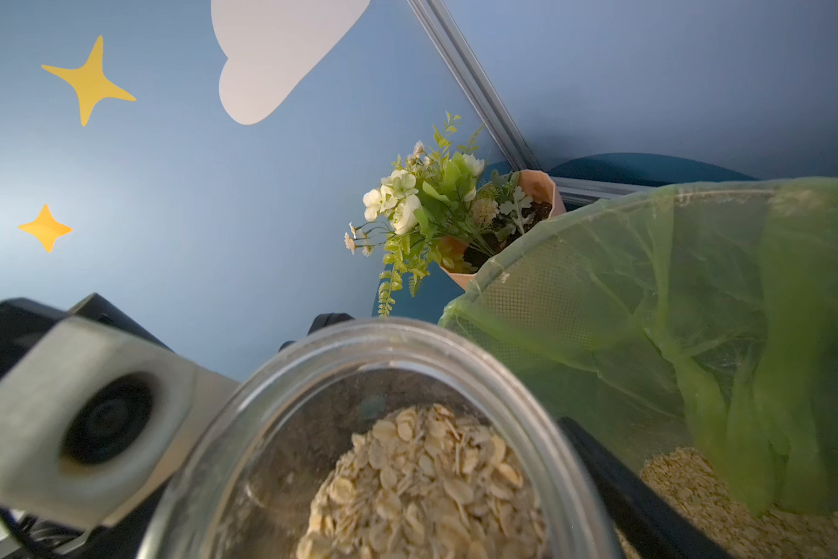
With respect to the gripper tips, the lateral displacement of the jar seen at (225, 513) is 4.0 centimeters left.
